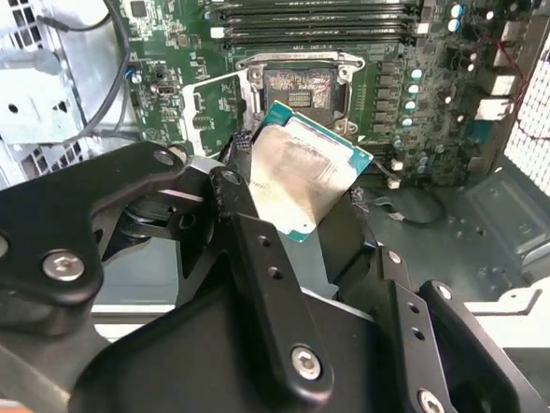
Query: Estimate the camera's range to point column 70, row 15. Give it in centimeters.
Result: ~28.5cm.
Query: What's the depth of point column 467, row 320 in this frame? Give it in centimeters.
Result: ~10.3cm.
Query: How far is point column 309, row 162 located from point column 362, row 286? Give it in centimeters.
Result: ~5.2cm.
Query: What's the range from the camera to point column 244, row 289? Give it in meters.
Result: ~0.075m.
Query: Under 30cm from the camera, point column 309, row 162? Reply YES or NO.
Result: YES.
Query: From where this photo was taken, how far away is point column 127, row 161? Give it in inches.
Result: ~3.6in.
